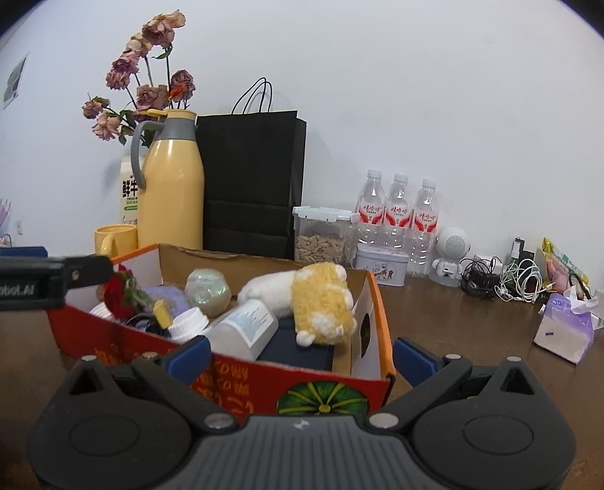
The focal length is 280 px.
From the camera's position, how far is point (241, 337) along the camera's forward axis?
0.667ft

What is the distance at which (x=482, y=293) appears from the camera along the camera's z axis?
525 mm

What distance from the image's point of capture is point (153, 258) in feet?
1.263

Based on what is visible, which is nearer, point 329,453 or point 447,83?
point 329,453

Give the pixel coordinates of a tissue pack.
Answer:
(566, 326)

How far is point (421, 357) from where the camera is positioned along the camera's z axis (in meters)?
0.102

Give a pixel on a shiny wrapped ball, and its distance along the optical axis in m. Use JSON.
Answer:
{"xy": [207, 288], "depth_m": 0.313}

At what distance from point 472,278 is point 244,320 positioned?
0.557 m

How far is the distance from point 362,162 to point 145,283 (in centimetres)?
51.2

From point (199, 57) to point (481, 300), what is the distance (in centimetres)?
94.1

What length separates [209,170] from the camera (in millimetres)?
568

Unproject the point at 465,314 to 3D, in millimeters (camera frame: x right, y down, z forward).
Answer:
(282, 72, 427)

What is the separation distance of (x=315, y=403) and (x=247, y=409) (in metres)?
0.048

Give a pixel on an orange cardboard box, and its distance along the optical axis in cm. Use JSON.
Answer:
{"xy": [264, 380], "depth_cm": 16.0}

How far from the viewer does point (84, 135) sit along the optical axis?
0.713m

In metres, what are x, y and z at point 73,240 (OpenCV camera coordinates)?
(-0.931, -0.130, 0.849)

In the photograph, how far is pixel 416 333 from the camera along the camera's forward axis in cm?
35.5

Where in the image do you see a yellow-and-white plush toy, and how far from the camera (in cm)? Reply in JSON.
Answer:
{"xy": [313, 297], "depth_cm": 24.6}

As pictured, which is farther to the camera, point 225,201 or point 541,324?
point 225,201

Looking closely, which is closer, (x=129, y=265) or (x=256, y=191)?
(x=129, y=265)

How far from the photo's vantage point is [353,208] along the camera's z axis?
63.5cm
